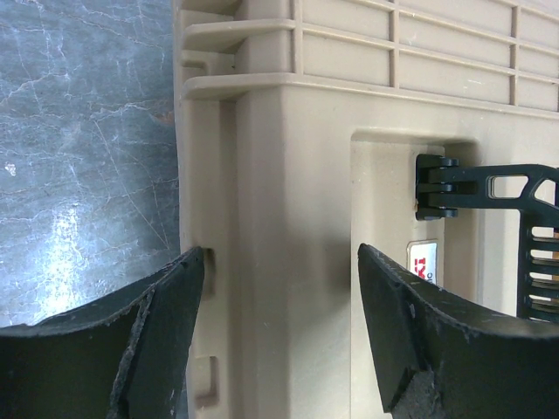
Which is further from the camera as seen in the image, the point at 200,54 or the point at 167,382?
the point at 200,54

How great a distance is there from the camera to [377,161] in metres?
0.18

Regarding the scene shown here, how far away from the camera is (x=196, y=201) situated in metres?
0.15

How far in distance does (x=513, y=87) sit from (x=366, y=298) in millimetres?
153

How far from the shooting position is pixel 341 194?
146 millimetres

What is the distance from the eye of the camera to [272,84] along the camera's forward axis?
136 mm

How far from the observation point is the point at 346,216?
14.7 centimetres

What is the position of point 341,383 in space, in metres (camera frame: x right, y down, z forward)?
(0.025, 0.077, 0.150)

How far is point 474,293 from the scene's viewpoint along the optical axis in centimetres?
19.1

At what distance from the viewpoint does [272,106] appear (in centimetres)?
13.8

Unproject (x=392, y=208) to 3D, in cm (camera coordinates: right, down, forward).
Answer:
(5.9, -0.1, 18.9)

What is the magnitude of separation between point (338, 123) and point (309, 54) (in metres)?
0.03

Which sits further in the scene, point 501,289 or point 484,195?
point 501,289

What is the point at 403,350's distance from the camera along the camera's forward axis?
0.09m

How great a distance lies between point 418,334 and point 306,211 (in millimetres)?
68

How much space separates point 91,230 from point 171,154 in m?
0.10

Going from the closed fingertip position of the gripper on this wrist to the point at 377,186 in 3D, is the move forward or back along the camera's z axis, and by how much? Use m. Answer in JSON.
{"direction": "forward", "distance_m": 0.036}

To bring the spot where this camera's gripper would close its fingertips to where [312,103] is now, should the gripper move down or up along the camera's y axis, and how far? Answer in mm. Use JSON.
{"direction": "up", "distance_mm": 63}

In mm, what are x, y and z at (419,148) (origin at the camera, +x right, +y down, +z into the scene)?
(76, -35, 192)

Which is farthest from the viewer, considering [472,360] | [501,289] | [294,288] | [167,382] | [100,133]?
[100,133]

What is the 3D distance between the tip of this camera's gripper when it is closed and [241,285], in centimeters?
2.3

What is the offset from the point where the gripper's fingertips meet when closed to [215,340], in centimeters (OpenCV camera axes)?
(-2.9, 3.9, 0.3)

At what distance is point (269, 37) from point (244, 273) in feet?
0.33

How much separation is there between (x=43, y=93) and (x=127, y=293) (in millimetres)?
259

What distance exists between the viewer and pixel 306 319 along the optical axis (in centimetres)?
14.1

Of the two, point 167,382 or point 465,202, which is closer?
point 167,382

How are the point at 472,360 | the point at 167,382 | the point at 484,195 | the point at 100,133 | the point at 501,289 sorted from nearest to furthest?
the point at 472,360 → the point at 167,382 → the point at 484,195 → the point at 501,289 → the point at 100,133
